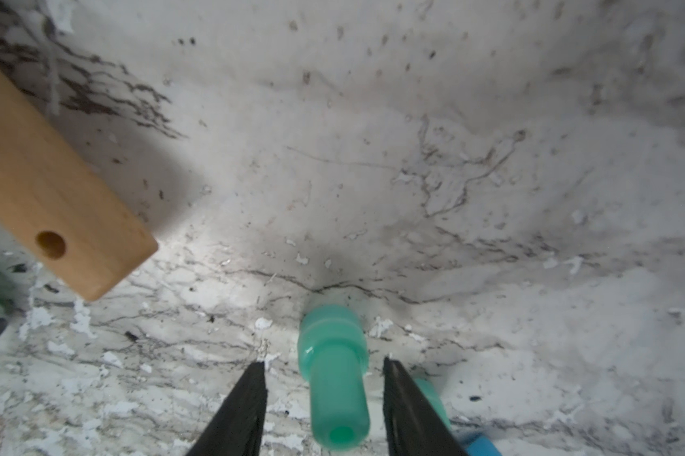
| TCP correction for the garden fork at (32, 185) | 7 centimeters left and 7 centimeters up. |
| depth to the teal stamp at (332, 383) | 8 centimeters. |
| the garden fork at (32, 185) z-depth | 6 centimeters. |
